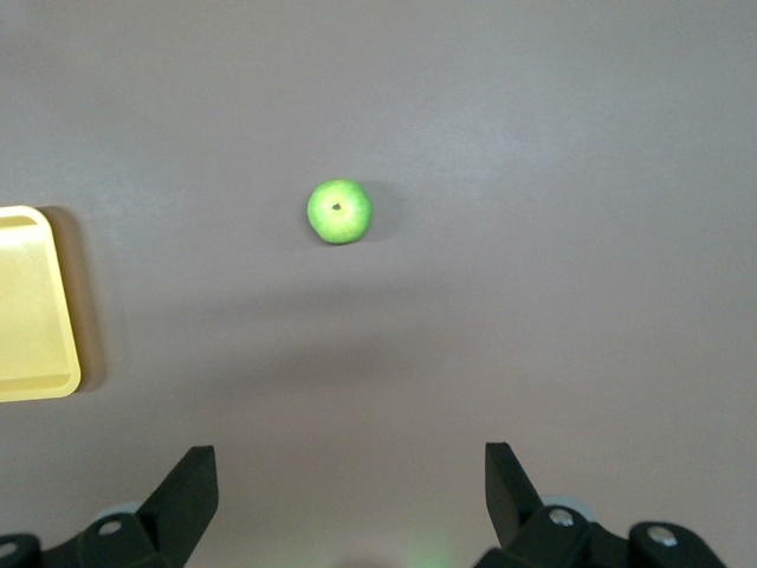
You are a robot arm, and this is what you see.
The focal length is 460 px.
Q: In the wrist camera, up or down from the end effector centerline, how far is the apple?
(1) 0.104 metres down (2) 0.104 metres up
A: 2
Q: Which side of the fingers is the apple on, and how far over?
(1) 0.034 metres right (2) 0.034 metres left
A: 2
